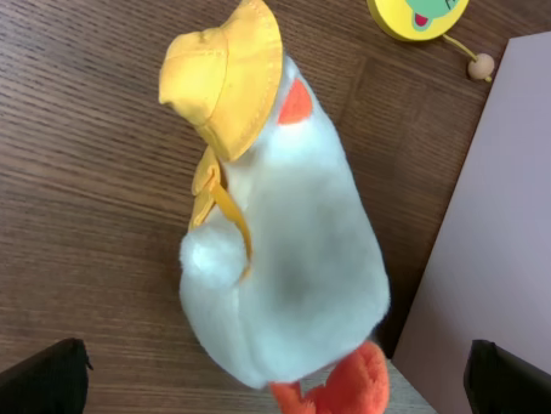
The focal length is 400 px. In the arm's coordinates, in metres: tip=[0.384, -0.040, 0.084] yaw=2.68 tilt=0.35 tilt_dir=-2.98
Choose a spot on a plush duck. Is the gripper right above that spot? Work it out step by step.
Plush duck: at (284, 281)
Going straight down, the gripper lands at: (249, 305)
Gap right in the picture ~ 0.011 m
Gap up in the picture ~ 0.007 m
Picture right, in the arm's axes = (cos(yaw), sin(yaw)) = (cos(2.68), sin(2.68)) = (-0.895, 0.445)
Picture up, in the arm's axes = (-sin(yaw), cos(yaw)) = (-0.445, -0.895)
Move = gap right * picture right + gap up * picture up = 0.011 * (-0.895, 0.445) + 0.007 * (-0.445, -0.895) = (-0.013, -0.001) m
New position = tip + move = (0.384, -0.040) + (-0.013, -0.001) = (0.371, -0.041) m
Length of the move = sqrt((-0.013)**2 + (-0.001)**2) = 0.013 m
Lined up (within 0.02 m)? 0.013 < 0.02, so yes
